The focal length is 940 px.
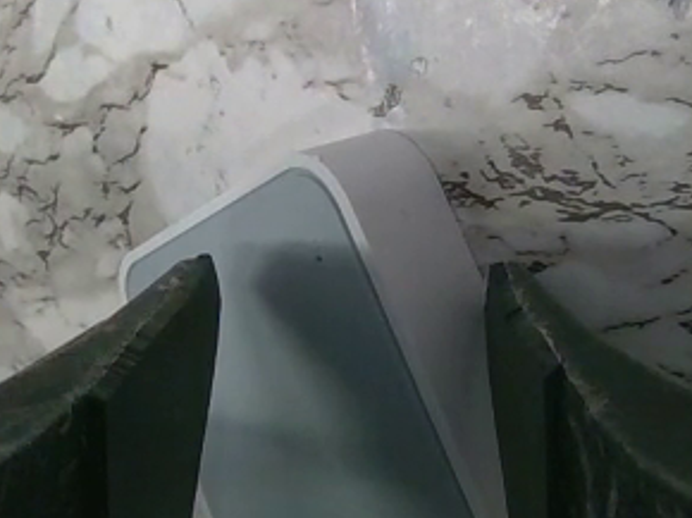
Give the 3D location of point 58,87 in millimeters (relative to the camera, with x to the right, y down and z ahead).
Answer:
(-69, -42, 226)

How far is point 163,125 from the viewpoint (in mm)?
203

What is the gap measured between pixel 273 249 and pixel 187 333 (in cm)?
3.2

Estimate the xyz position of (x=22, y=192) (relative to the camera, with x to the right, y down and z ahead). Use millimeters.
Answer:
(-85, -18, 250)

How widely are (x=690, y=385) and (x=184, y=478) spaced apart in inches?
2.85

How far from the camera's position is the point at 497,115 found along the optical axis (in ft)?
0.476

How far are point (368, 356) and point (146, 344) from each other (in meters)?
0.046

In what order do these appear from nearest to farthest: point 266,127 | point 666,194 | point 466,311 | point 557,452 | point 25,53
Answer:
point 557,452 → point 666,194 → point 466,311 → point 266,127 → point 25,53

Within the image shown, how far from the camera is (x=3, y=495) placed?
0.236 feet

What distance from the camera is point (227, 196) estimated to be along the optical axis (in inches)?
6.47

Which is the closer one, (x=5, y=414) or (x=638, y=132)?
(x=5, y=414)

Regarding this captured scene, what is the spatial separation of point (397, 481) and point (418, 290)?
0.031 meters

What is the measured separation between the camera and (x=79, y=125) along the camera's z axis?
0.224m

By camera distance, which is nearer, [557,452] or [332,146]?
[557,452]

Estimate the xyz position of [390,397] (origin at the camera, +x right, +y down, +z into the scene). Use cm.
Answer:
(0.7, 2.1, 14.7)

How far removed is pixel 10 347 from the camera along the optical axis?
0.277m

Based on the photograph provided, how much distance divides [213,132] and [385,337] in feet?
0.229

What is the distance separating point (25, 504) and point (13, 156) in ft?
0.624

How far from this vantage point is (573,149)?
138mm

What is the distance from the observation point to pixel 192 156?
198 millimetres

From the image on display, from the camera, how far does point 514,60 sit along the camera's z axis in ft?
0.460

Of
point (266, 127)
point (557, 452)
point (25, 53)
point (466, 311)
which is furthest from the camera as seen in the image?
point (25, 53)

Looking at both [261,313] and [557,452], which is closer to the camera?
[557,452]
